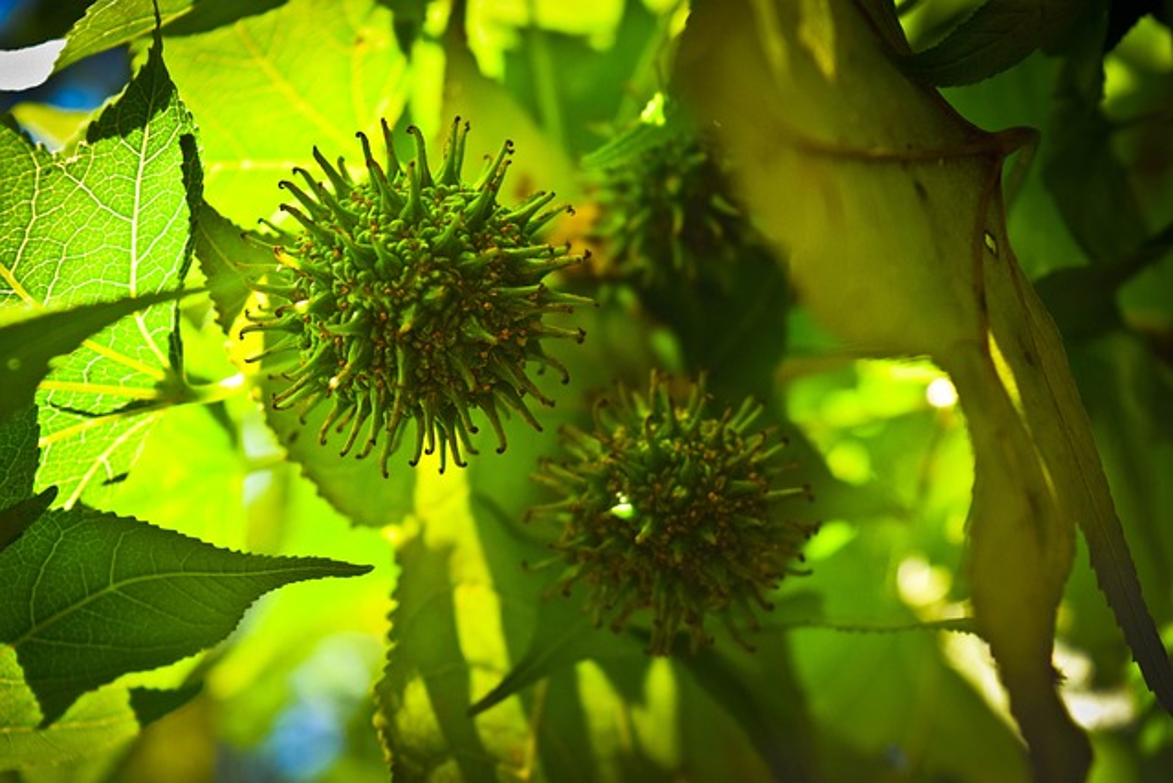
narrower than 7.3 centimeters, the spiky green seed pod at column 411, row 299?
Yes

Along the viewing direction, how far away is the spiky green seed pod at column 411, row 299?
Its depth is about 17.3 centimeters.

